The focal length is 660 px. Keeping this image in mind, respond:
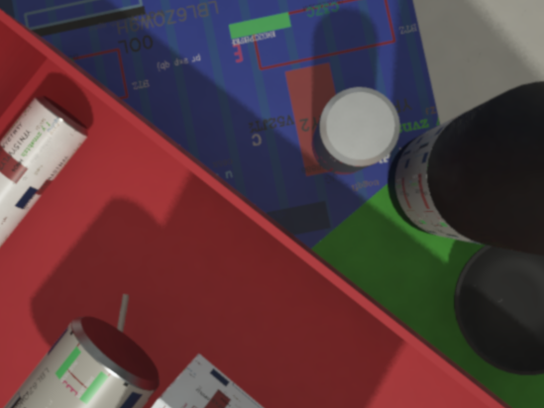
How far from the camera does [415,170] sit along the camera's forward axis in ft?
1.463

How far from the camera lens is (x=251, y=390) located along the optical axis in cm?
56.5

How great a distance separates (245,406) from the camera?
1.252 ft

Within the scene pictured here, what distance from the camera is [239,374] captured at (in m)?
0.565

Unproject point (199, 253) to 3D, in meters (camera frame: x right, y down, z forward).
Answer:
(-0.062, 0.042, 0.566)

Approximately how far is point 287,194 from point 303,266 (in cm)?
6.3

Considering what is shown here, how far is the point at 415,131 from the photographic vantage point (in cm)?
56.6

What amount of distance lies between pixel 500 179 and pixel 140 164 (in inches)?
13.37

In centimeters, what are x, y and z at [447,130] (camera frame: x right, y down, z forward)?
(10.4, -4.4, 39.3)

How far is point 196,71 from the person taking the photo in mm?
570

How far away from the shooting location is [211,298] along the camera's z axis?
0.566 m

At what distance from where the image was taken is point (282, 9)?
0.569m

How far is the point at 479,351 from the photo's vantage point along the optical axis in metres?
0.532

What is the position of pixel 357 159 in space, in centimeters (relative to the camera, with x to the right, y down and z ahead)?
(5.6, -2.9, 43.4)

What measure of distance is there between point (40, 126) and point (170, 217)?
13.3 centimetres
